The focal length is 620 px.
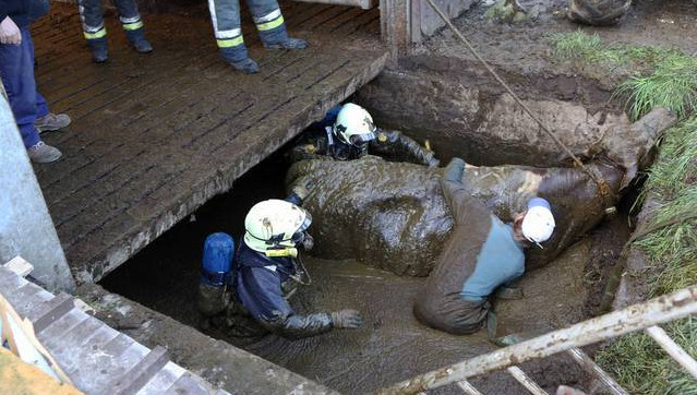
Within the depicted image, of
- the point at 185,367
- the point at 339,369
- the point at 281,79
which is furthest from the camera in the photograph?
the point at 281,79

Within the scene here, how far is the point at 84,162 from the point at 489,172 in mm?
2979

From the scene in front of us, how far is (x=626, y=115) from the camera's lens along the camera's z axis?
16.5ft

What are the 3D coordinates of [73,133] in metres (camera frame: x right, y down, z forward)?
(-2.16, -0.50, 4.85)

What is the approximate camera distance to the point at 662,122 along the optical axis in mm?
4617

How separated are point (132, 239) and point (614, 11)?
4749 millimetres

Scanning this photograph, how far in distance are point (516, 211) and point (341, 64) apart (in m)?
2.26

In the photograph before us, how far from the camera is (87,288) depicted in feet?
11.2

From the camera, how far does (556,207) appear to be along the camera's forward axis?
452 centimetres

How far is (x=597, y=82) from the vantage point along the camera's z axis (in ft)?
17.1

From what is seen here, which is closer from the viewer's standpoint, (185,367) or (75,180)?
(185,367)

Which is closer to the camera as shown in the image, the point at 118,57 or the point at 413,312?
the point at 413,312

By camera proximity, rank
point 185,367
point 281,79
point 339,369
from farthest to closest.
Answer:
point 281,79 → point 339,369 → point 185,367

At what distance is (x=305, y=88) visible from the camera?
17.8 feet

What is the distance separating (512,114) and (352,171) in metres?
1.70

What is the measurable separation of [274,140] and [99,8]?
2.33 m

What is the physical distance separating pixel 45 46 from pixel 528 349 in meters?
6.35

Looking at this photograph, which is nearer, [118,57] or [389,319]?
[389,319]

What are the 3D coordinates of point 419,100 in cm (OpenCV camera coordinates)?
(68, -93, 596)

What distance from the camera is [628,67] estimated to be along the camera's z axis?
523 centimetres

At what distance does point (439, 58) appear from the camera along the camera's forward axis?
5789 mm

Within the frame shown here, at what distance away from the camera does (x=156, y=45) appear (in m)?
6.41

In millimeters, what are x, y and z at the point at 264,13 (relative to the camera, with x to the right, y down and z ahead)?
(-797, -1744, 5859)
